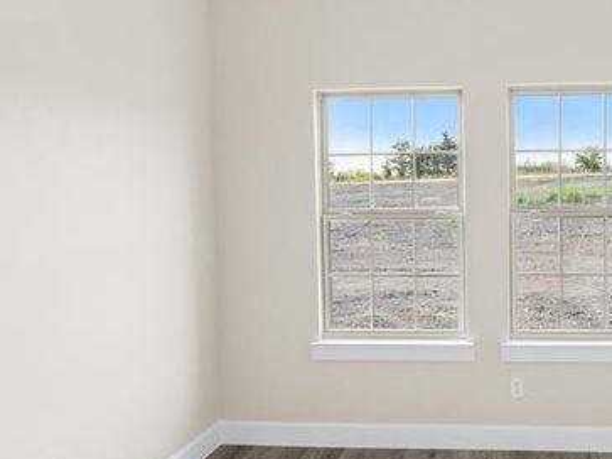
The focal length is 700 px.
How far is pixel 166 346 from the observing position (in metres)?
3.76

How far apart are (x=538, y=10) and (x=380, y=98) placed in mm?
1040

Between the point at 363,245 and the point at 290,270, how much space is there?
0.44m

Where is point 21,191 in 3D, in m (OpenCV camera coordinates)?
(-0.99, -0.14, 2.81)

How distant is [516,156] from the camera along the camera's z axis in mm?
3815

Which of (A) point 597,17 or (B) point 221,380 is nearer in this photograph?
(A) point 597,17

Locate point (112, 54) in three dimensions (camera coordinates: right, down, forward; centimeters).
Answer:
(-81, -77, 331)

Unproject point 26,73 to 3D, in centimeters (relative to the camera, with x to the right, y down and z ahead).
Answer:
(-98, -58, 282)

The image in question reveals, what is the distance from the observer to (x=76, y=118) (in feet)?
10.1

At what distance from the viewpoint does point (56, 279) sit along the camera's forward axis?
117 inches

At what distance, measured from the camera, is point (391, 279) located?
411cm

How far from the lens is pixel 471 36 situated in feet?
12.3

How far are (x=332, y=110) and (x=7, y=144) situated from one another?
1.91m

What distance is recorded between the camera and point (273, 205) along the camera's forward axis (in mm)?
4181

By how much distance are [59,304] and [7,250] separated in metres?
0.35

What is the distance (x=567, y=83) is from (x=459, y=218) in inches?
38.4

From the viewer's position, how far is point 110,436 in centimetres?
331

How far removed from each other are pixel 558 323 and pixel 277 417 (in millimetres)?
1724

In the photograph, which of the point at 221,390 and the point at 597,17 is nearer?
the point at 597,17

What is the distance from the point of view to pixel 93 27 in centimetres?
318
